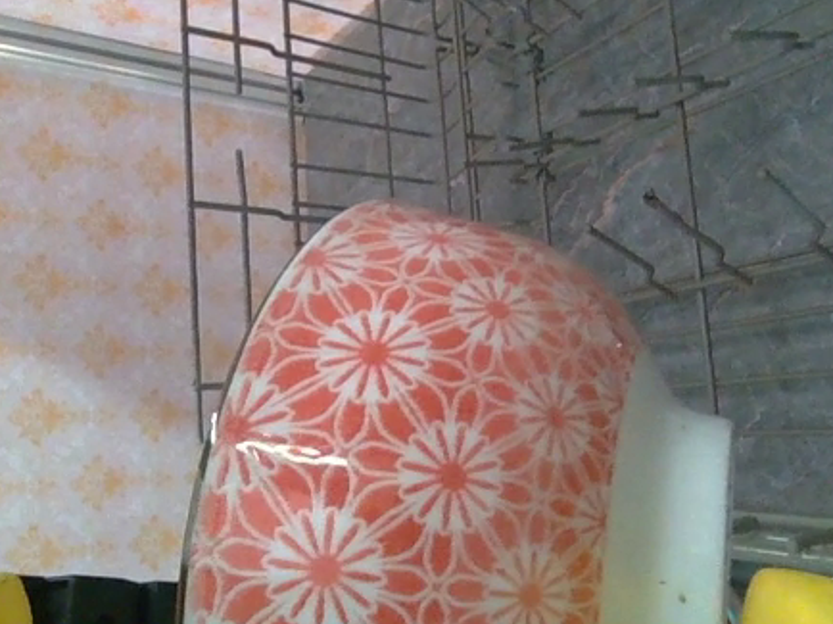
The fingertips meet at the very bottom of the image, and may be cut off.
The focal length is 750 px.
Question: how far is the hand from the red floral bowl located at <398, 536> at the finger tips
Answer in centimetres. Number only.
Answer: 1.5

